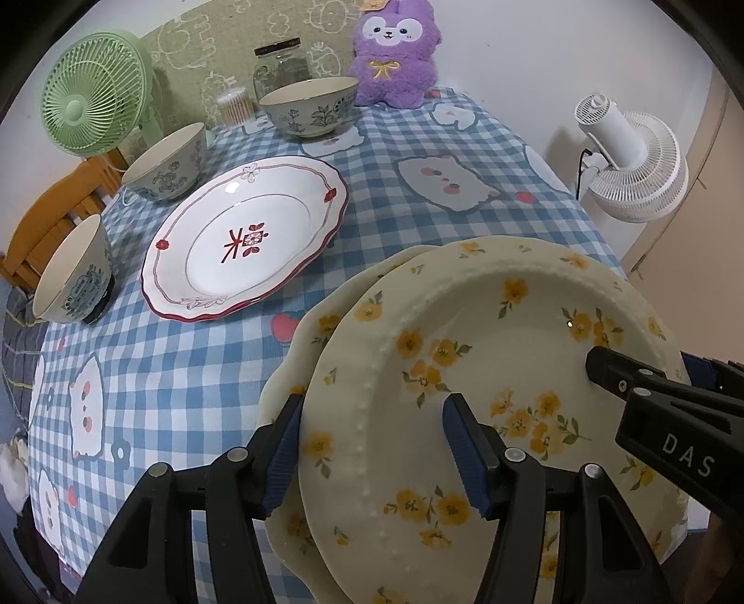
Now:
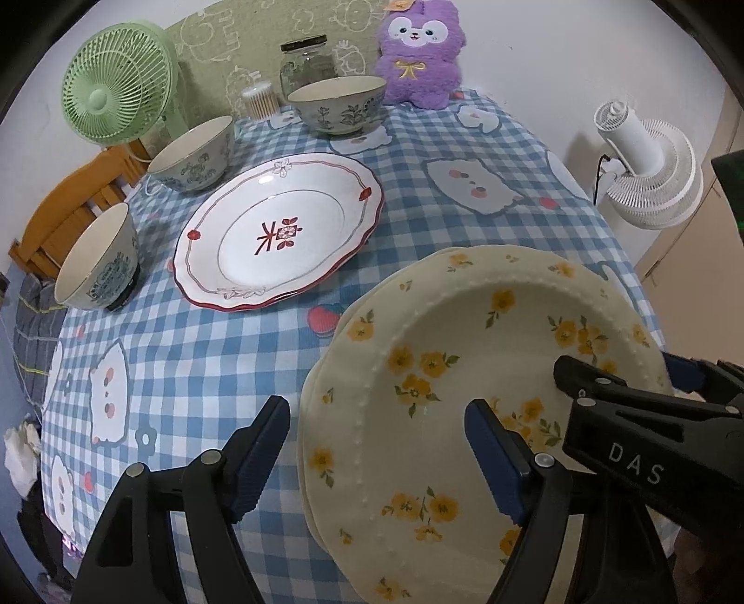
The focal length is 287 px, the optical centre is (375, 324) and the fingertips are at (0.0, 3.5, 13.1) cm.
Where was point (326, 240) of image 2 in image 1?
[291, 245]
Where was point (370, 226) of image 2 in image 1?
[332, 228]
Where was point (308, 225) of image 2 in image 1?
[274, 230]
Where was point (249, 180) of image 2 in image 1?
[218, 187]
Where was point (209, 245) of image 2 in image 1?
[177, 254]
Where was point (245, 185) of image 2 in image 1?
[213, 192]
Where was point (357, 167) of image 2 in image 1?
[324, 168]
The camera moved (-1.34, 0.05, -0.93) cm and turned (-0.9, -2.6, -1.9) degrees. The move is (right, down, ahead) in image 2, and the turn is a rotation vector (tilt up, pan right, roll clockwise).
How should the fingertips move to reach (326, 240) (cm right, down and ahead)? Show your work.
Match in image 1: (291, 245)
Lens distortion: too large to triangulate
Depth by eye ≈ 21.0 cm
Right of the camera ≈ -3.7 cm
Down from the camera ≈ -6.4 cm
Offset = (right, down, depth) - fingertips = (-3.7, -6.4, 21.0) - (0.0, 3.5, 13.1) = (-3.7, -9.9, 7.9) cm
Is that point where the fingertips would close? no
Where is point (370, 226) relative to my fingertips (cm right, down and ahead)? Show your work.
Match in image 1: (332, 228)
Lens distortion: too large to triangulate
Depth by eye ≈ 17.7 cm
Right of the camera ≈ -0.3 cm
Down from the camera ≈ -6.3 cm
Offset = (right, down, depth) - fingertips = (-0.3, -6.3, 17.7) - (0.0, 3.5, 13.1) = (-0.3, -9.8, 4.6) cm
Is that point where the fingertips would close? no
